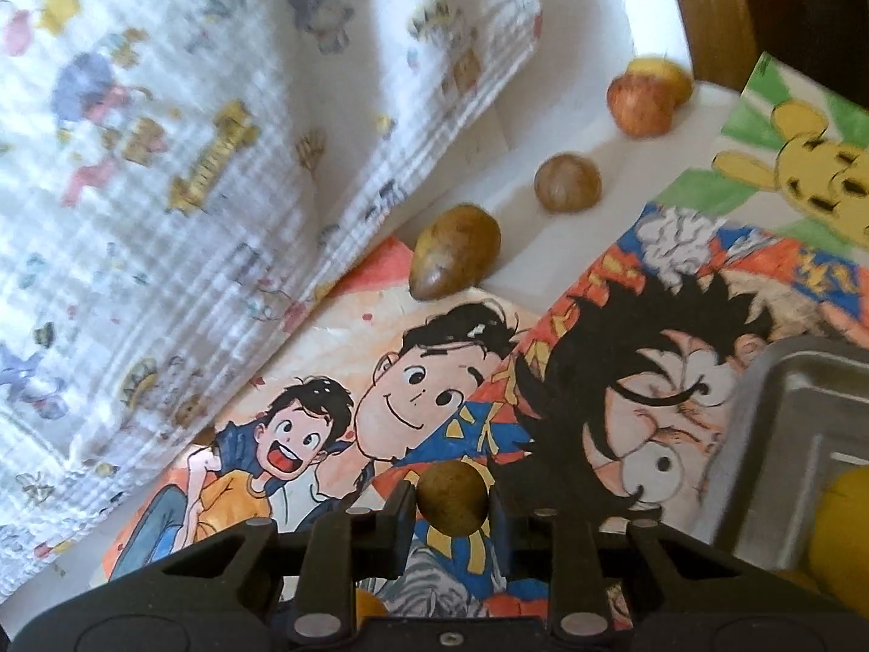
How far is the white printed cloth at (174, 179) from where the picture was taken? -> 19.7 cm
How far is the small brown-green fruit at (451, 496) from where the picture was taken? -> 13.5 cm
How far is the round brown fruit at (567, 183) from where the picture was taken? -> 29.2 cm
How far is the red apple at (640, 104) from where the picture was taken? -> 30.6 cm
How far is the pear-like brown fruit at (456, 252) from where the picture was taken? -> 27.3 cm
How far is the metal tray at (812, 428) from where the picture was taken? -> 15.6 cm
